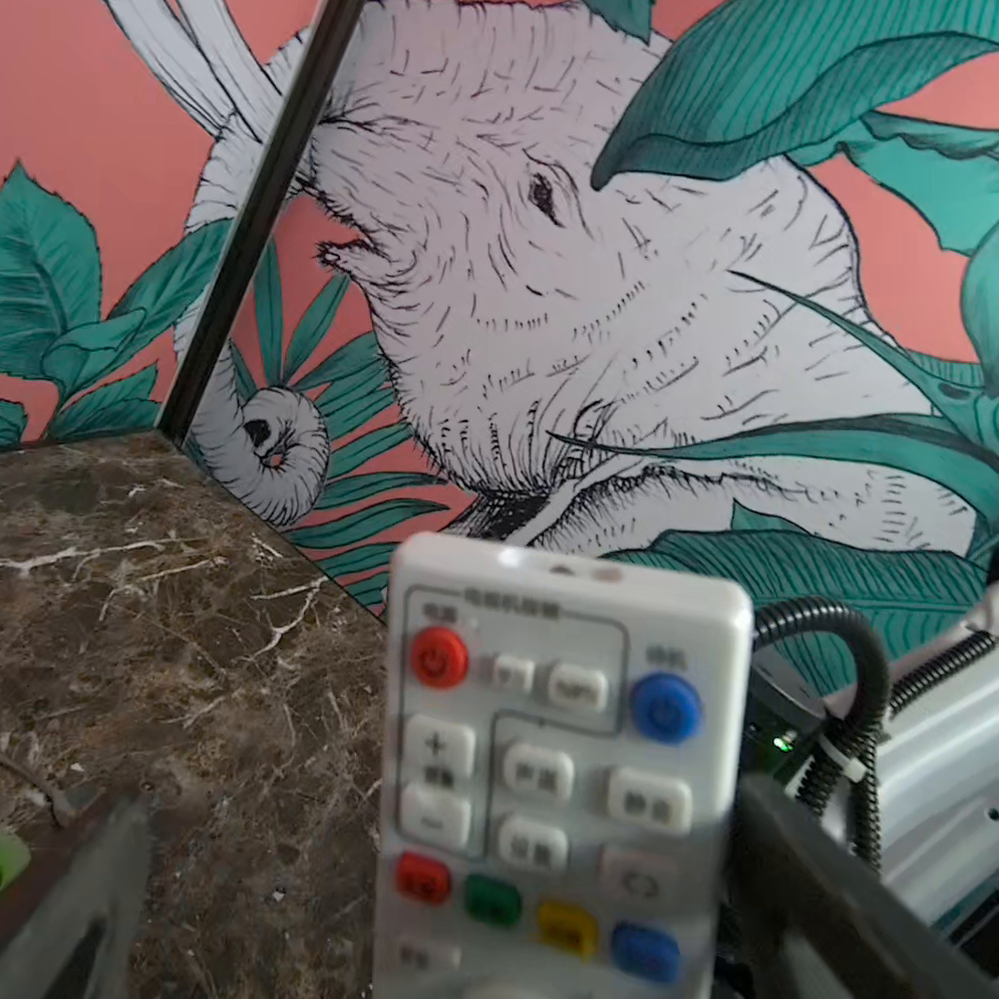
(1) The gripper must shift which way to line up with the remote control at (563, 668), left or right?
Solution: right
